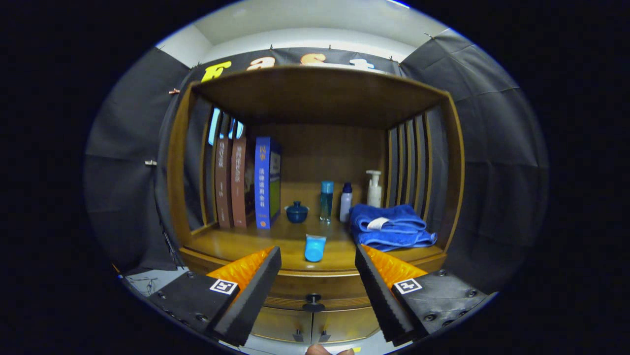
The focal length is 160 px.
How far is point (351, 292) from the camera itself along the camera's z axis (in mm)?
213

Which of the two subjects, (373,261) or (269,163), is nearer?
(373,261)

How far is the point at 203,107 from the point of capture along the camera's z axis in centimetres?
79.4

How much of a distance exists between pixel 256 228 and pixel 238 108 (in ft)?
1.25

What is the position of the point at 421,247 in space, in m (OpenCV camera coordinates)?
(0.218, 0.153, 0.264)

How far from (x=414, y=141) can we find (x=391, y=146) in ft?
0.42

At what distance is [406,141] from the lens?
0.41 meters

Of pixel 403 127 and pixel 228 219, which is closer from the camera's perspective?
pixel 228 219

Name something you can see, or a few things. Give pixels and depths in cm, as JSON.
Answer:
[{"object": "blue tube", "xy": [315, 247], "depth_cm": 26.0}, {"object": "desk", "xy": [236, 244], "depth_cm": 28.4}]

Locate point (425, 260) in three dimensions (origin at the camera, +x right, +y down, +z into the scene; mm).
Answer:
(201, 165, 221)

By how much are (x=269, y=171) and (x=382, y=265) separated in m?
0.37

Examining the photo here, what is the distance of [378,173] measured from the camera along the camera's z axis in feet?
1.51

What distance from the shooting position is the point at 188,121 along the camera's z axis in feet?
0.73

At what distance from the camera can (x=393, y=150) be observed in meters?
0.52

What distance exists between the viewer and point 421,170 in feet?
1.20

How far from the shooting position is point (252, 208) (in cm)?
44.0

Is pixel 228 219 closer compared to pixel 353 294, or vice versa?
pixel 353 294

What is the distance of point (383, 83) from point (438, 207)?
80.4 centimetres
